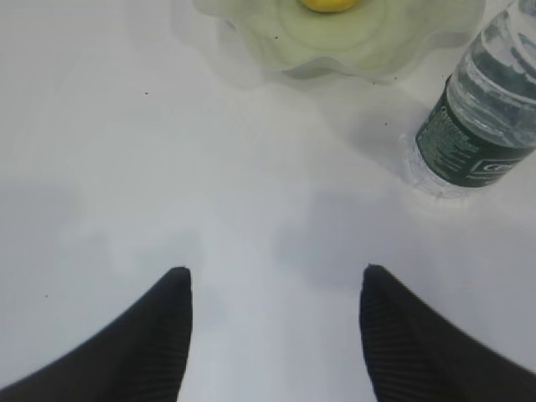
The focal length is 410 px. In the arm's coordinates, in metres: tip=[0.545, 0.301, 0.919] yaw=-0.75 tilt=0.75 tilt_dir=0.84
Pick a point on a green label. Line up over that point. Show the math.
Green label: pixel (467, 161)
Where the gripper would land: (276, 327)
Error right in the picture ≈ 0.108 m
Error up in the picture ≈ 0.087 m
Picture right, in the arm's axes = (cos(yaw), sin(yaw)) = (cos(-0.75), sin(-0.75)) = (0.732, -0.682)
Picture up, in the arm's axes = (-sin(yaw), cos(yaw)) = (0.682, 0.732)
Move = error right × picture right + error up × picture up = 0.108 × (0.732, -0.682) + 0.087 × (0.682, 0.732) = (0.138, -0.010) m
New position = tip + move = (0.545, 0.301) + (0.138, -0.010) = (0.683, 0.291) m
Distance to move = √(0.138² + (-0.010)²) = 0.138 m
Lined up before moving (within 0.02 m)? 0.138 ≥ 0.02, so no
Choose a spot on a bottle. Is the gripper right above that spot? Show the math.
Bottle: pixel (477, 133)
Where the gripper would land: (276, 327)
Error right in the picture ≈ 0.104 m
Error up in the picture ≈ 0.091 m
Picture right, in the arm's axes = (cos(yaw), sin(yaw)) = (cos(-0.75), sin(-0.75)) = (0.732, -0.682)
Picture up, in the arm's axes = (-sin(yaw), cos(yaw)) = (0.682, 0.732)
Move = error right × picture right + error up × picture up = 0.104 × (0.732, -0.682) + 0.091 × (0.682, 0.732) = (0.138, -0.004) m
New position = tip + move = (0.545, 0.301) + (0.138, -0.004) = (0.683, 0.297) m
Distance to move = √(0.138² + (-0.004)²) = 0.138 m
Lined up (within 0.02 m)? 0.138 ≥ 0.02, so no
